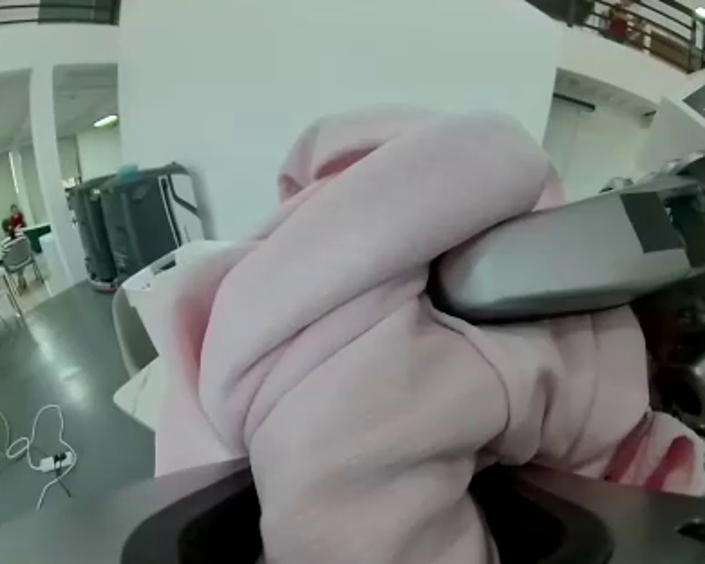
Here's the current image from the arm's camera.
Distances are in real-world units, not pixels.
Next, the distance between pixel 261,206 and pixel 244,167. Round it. about 0.3 m
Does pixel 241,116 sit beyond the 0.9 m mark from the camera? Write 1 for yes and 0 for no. 1
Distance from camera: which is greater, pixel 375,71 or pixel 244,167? pixel 244,167
